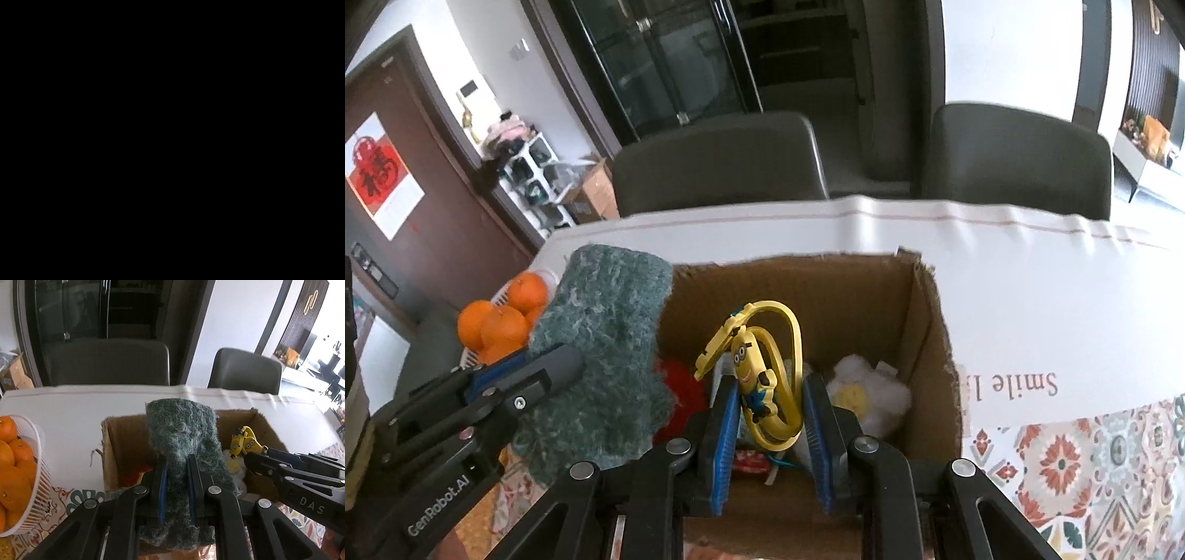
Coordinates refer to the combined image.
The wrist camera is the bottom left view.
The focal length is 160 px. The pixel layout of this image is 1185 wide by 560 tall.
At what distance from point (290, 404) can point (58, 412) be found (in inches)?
33.09

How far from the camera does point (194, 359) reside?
1346 millimetres

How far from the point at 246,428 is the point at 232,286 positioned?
126.7 centimetres

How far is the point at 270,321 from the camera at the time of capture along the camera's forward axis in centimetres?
211.2

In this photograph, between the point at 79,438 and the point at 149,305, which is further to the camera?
the point at 149,305

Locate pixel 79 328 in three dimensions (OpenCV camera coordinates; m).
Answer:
(-0.767, -0.744, 1.021)

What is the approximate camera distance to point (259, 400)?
0.534 metres

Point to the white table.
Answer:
(73, 407)

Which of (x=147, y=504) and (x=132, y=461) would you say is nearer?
(x=147, y=504)

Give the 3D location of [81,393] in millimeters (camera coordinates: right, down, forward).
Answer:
(-257, -75, 407)

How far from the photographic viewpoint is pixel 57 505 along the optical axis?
21.4 cm

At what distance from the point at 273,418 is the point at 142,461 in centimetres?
46.2

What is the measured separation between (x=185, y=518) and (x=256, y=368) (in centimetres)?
63.7

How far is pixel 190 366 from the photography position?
4.582ft

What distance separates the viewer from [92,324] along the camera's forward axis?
102.7cm

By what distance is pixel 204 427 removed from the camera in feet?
0.452

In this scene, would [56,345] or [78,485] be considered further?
[56,345]

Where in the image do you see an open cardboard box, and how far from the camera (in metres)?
(115, 439), 0.203 metres

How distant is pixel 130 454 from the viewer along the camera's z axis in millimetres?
238
